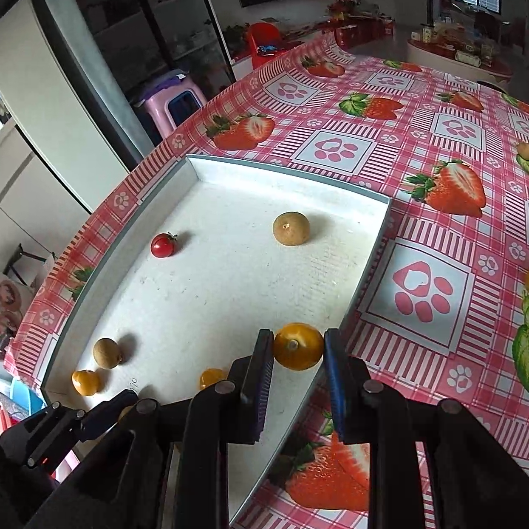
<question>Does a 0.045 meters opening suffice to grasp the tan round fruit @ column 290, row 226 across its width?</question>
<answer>Yes.</answer>
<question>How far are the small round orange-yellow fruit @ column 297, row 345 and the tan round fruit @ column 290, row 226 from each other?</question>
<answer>Roughly 0.099 meters.</answer>
